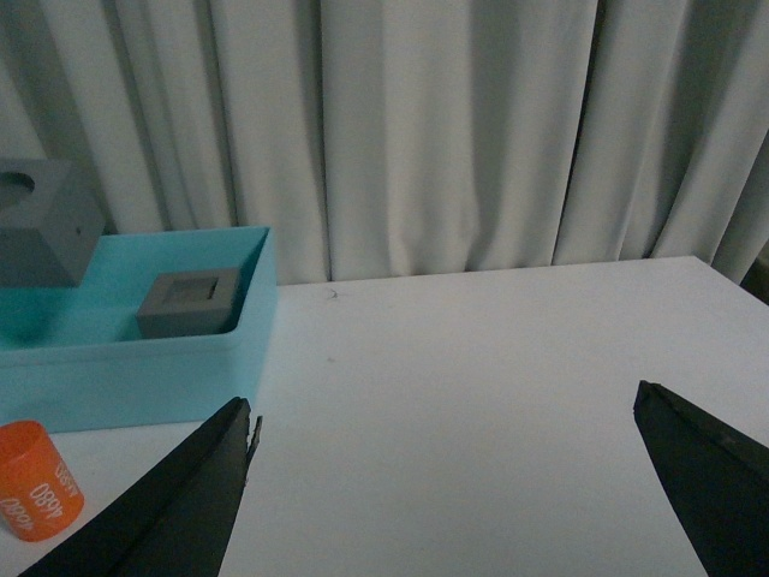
From the end effector fingertips to the square-recess cube located at (190, 302) it is 438mm.
The alignment correction needed for the orange cylinder located at (35, 493) in the gripper's own frame is 259mm to the left and 224mm down.
Relative to the camera, the orange cylinder located at (35, 493) sits at a depth of 339mm.
The side-to-side move that centers the gripper on the held cube located at (42, 222) is 256mm to the left.
The remaining forward travel before the fingers are even with the held cube located at (42, 222) is 245mm.
